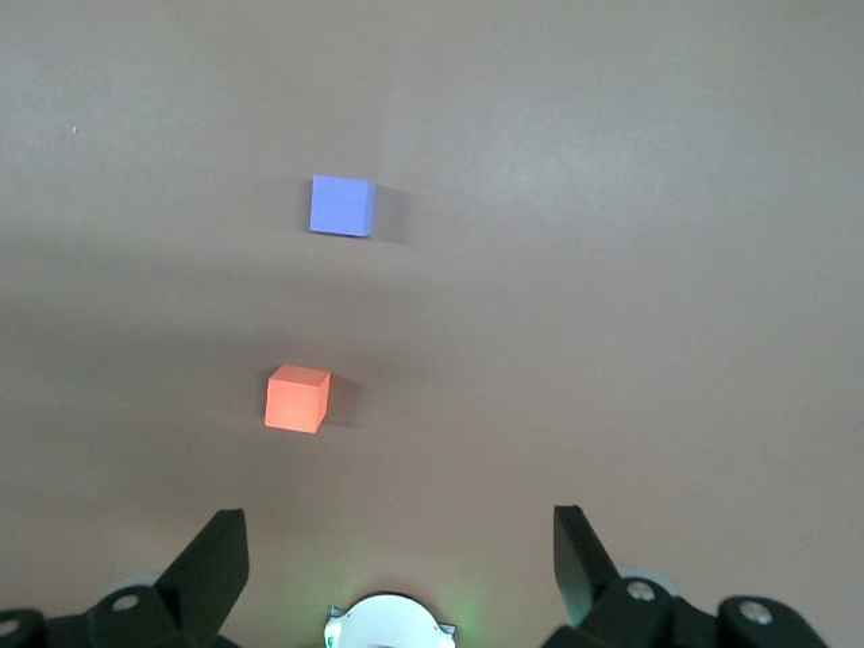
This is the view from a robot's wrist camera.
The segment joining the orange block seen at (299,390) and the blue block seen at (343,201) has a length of 0.227 m.
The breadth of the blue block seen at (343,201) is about 0.065 m.
